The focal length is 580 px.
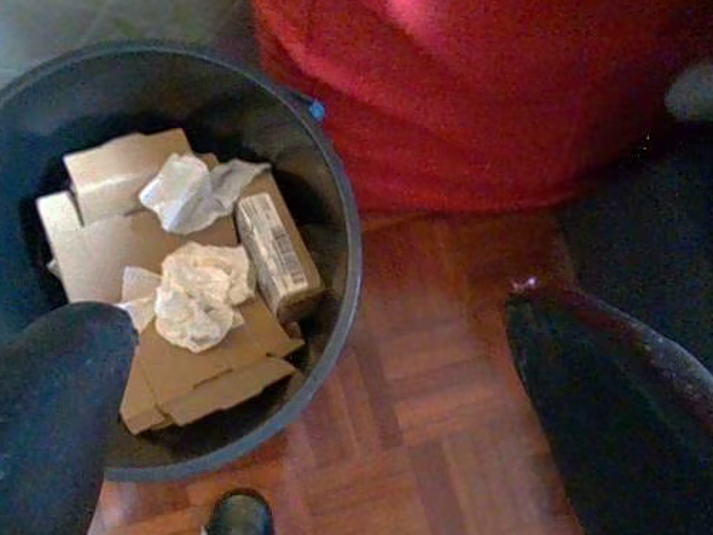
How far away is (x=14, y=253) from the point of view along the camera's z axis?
448 mm

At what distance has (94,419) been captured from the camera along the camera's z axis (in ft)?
0.27

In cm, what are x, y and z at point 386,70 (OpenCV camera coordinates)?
(1.9, -13.0, 38.5)

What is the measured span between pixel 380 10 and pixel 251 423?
0.28m

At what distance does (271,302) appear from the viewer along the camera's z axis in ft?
1.67

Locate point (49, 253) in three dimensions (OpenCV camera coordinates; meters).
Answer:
(-0.269, -0.012, 0.486)

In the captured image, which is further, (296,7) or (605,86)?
(605,86)

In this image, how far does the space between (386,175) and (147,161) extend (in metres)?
0.22

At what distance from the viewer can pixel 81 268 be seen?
18.50 inches

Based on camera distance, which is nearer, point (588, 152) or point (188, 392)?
point (188, 392)

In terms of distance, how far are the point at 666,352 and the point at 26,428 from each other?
78 mm

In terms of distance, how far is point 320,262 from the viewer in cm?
48.4

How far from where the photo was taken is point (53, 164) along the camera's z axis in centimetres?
44.2

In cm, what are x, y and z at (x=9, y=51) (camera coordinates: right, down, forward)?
(-30.0, -18.7, 48.2)

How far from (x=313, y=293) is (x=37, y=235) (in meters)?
0.24

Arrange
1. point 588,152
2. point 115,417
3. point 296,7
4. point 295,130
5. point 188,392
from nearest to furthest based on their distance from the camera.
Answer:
point 115,417 < point 296,7 < point 295,130 < point 188,392 < point 588,152

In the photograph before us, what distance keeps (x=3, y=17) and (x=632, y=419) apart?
0.53 m

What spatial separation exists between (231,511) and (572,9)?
1.769ft

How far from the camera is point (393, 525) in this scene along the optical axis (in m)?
0.63

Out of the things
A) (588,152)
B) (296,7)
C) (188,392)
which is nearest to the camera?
(296,7)

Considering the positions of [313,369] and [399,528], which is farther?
[399,528]

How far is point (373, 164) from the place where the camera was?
0.53 meters

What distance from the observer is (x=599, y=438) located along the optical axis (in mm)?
79
